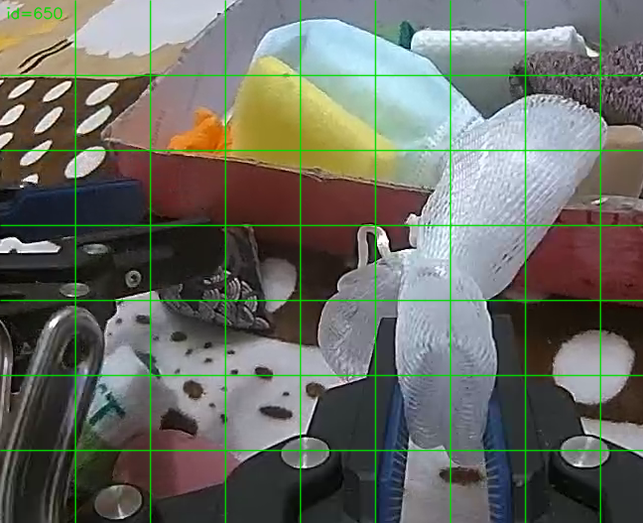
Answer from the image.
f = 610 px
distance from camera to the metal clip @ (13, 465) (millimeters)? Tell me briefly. It's roughly 75 millimetres from the lens.
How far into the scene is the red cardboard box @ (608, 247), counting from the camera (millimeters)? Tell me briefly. Approximately 180 millimetres.
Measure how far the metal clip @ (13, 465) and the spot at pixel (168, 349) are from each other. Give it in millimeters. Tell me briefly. Close to 166 millimetres.
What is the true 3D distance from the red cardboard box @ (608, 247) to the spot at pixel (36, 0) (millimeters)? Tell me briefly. Approximately 919 millimetres.
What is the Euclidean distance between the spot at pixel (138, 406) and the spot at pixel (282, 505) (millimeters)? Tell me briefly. About 123 millimetres apart.
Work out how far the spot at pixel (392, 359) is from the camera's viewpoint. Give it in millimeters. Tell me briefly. I'd say 105 millimetres.
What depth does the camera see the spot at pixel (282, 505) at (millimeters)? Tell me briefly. 74 millimetres or so.
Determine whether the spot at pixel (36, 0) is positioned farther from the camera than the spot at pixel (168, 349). yes
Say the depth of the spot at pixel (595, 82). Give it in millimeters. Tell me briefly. 204 millimetres, roughly.
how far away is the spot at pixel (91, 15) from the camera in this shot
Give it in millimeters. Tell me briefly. Around 626 millimetres.
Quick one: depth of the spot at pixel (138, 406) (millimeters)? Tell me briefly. About 184 millimetres from the camera.
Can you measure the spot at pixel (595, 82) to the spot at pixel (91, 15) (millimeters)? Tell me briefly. It comes to 599 millimetres.
